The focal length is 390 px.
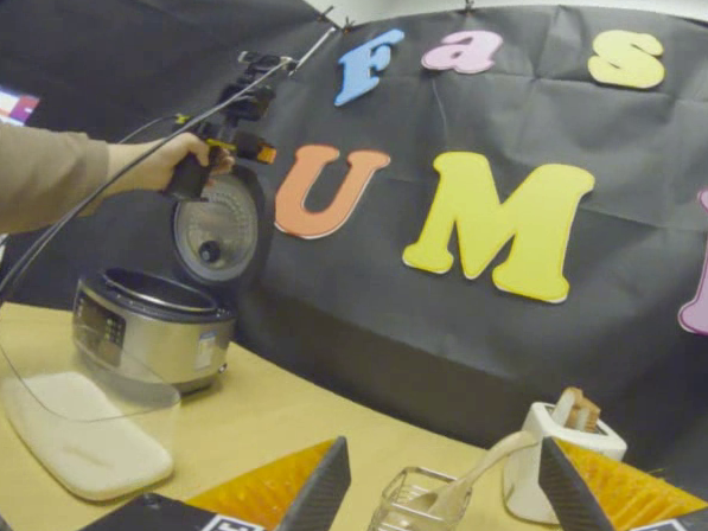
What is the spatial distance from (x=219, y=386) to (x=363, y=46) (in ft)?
4.418

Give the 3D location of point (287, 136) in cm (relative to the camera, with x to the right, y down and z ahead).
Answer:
(-24.8, -50.7, 128.5)

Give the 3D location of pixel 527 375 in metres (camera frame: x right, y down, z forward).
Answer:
(0.302, 0.219, 0.614)

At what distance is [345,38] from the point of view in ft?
4.421

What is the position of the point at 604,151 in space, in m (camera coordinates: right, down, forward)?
(0.500, -0.291, 0.660)

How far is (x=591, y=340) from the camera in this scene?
563 mm

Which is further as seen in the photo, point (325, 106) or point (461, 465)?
point (325, 106)

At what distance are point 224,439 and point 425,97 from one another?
3.380 feet

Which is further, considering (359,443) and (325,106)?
(325,106)

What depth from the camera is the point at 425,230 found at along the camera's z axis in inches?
33.00

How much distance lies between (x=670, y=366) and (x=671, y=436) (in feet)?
0.478

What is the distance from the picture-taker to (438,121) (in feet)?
3.090

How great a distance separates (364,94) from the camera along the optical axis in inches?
45.64

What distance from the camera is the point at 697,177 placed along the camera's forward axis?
20.34 inches

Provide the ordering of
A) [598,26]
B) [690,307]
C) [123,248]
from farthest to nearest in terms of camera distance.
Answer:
[123,248]
[598,26]
[690,307]

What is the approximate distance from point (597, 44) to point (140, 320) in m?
1.198

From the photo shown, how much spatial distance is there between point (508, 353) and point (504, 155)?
49.0cm

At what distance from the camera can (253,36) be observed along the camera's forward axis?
49.47 inches

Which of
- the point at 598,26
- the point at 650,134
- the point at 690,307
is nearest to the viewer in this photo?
the point at 690,307

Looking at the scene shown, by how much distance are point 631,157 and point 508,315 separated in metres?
0.458

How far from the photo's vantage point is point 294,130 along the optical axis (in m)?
1.275

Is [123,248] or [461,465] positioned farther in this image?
[123,248]

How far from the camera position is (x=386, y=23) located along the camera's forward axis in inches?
48.71
